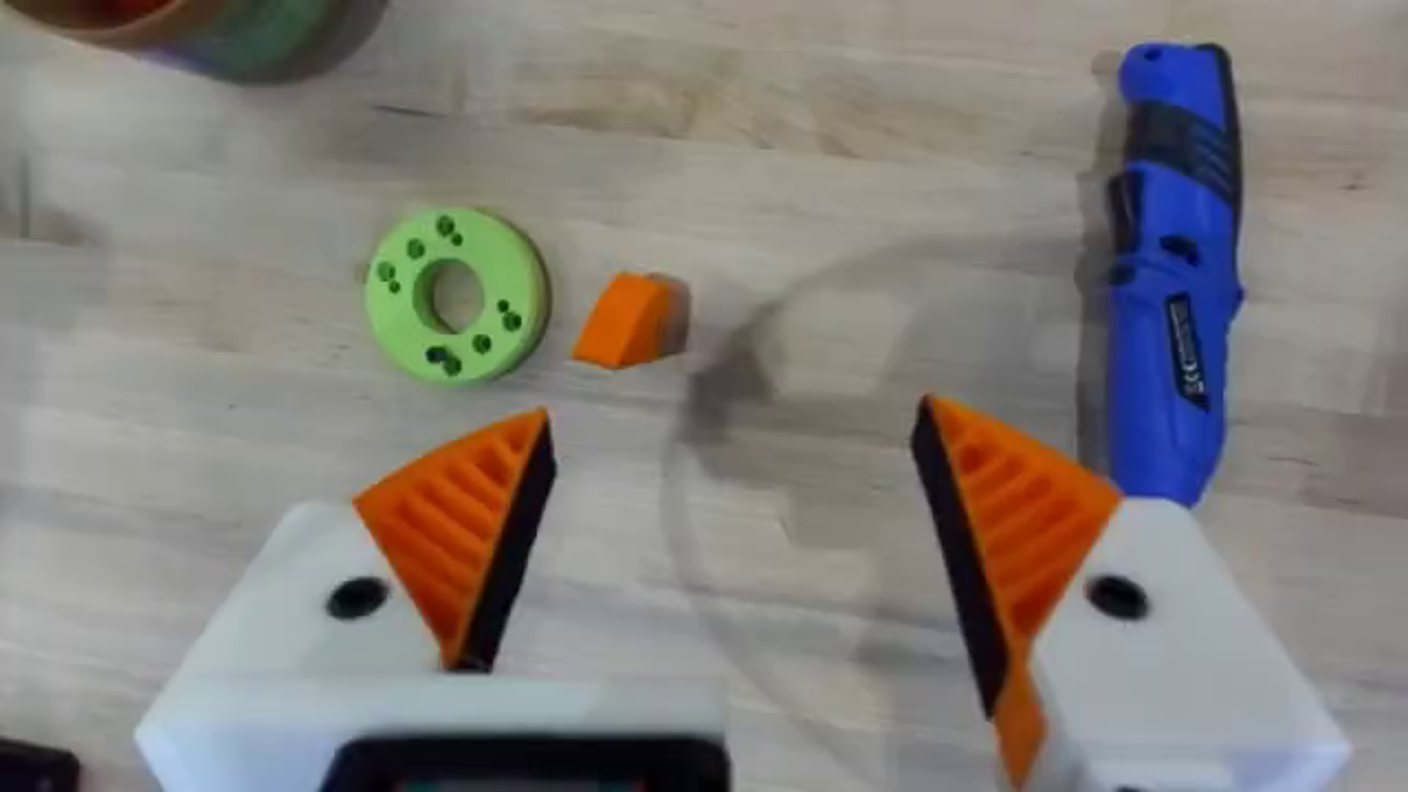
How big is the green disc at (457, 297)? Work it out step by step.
Physical size ≈ 9.2 cm
Opposite edges: (366, 297), (546, 297)
Size in the image = 546 - 366 = 180 px
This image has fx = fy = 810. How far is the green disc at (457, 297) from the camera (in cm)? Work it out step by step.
Distance from the camera = focal length · physical size / size in the image = 810 · 9.2 / 180 = 41.4 cm
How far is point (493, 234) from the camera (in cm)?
39.7
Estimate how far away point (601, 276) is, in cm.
41.2
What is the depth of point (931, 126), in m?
0.39
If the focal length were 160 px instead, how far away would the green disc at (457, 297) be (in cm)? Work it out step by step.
Distance from the camera = focal length · physical size / size in the image = 160 · 9.2 / 180 = 8.2 cm
